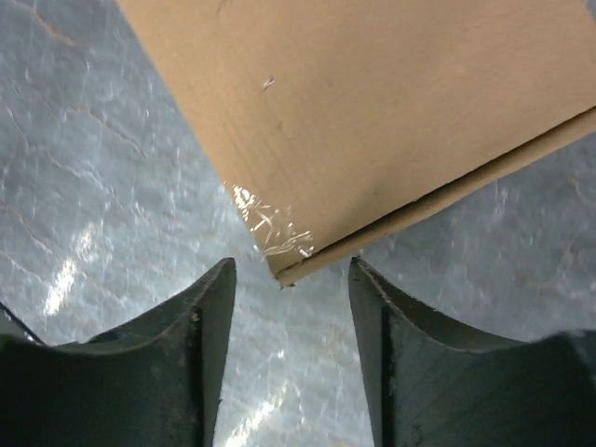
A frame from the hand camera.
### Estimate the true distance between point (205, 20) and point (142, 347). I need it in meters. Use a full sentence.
As the crow flies, point (205, 20) to point (142, 347) is 0.119 m.

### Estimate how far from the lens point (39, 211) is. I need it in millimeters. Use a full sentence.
Point (39, 211) is at a depth of 223 mm.

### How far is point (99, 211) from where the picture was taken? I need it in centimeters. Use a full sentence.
The range from the camera to point (99, 211) is 20.9 cm.

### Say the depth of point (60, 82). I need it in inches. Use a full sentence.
In camera coordinates, point (60, 82) has a depth of 7.8 in.

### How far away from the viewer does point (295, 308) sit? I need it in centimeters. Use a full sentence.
The distance between the lens and point (295, 308) is 18.6 cm.

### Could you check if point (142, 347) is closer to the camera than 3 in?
Yes.

